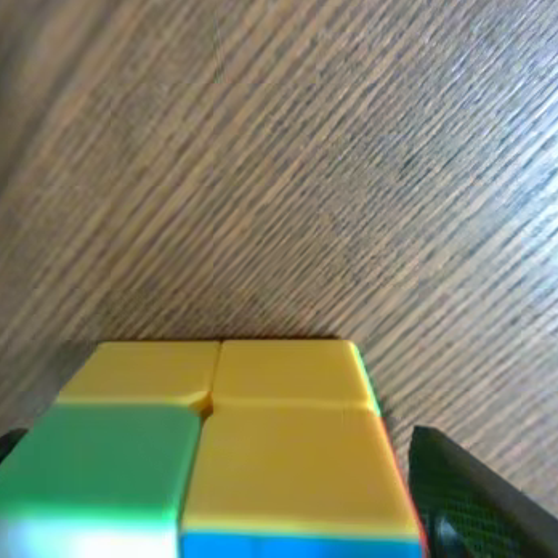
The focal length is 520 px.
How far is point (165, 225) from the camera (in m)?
0.096
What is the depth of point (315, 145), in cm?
8.9
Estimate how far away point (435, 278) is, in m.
0.093
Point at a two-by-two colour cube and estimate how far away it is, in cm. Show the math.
Location: (204, 452)
Endpoints: (15, 448), (390, 448)
Apparent size = 390 − 15 = 375 px
Actual size ≈ 5.0 cm
Distance = focal length × actual size / apparent size = 520 × 5.0 / 375 = 6.9 cm
